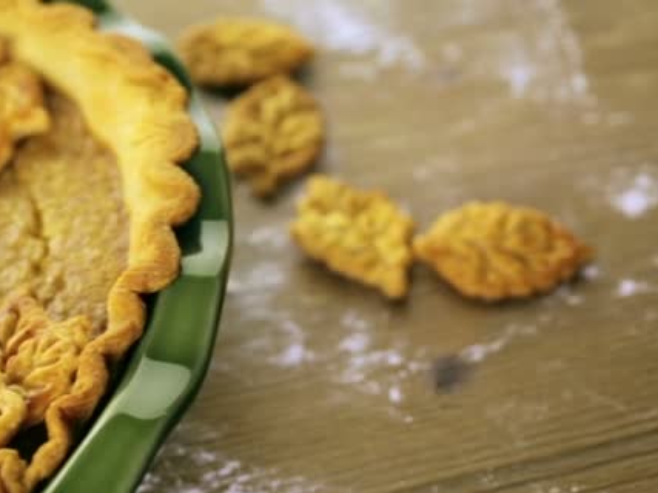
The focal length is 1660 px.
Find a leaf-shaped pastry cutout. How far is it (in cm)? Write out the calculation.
Position in the image: (501, 251)
Edge pixels: (415, 244), (589, 258)
Size in the image = sqrt((589 - 415)^2 + (258 - 244)^2) = 175 px
Physical size: about 5.8 cm
Depth = focal length * physical size / size in the image = 1660 * 5.8 / 175 = 55.0 cm
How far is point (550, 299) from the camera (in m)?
0.548
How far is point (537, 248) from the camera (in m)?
0.553
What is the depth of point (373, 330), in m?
0.544
